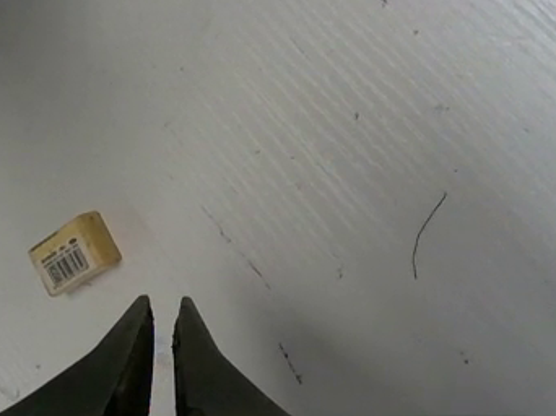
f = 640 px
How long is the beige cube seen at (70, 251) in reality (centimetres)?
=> 3 centimetres.
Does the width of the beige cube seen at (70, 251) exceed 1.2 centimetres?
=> Yes.
